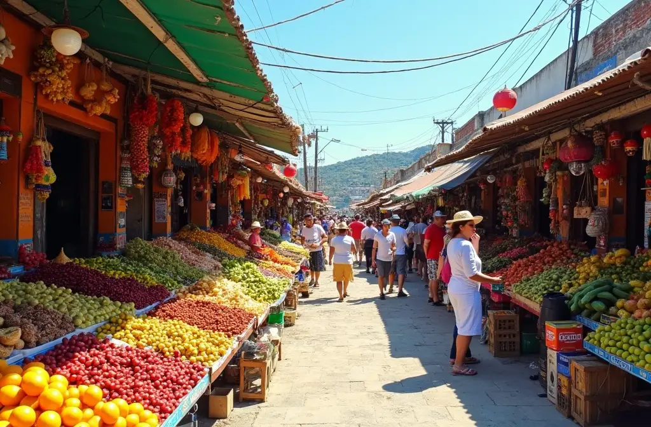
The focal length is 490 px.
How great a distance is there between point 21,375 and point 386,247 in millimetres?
8980

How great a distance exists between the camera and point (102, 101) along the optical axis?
6.07m

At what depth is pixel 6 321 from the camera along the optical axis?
10.8 ft

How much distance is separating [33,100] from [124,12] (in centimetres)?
150

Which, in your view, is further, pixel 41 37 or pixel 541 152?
pixel 541 152

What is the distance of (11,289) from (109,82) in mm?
3260

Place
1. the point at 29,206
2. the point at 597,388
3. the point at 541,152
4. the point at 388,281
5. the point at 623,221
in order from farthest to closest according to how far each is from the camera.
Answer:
1. the point at 388,281
2. the point at 541,152
3. the point at 623,221
4. the point at 29,206
5. the point at 597,388

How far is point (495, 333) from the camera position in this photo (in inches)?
261

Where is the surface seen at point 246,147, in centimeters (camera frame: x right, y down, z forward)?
(-196, -166, 1223)

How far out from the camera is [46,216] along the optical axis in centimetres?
823

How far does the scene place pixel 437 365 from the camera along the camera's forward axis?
6223 millimetres

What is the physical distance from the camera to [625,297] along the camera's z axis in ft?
16.4

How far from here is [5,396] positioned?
2.71 metres

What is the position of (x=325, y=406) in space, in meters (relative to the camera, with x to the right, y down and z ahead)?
(0.00, 1.93, 4.89)

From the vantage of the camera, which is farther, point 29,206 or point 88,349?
point 29,206

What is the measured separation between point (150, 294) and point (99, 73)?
9.85 ft

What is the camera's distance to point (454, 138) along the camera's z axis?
2616 centimetres

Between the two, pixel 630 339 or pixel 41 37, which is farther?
pixel 41 37

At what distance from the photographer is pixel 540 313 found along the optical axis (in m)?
5.38

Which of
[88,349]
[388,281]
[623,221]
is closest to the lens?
[88,349]

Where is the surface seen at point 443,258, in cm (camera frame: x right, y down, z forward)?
(217, 84, 903)

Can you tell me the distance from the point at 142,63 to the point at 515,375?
6097 millimetres

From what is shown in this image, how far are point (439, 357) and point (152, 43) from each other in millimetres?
5252
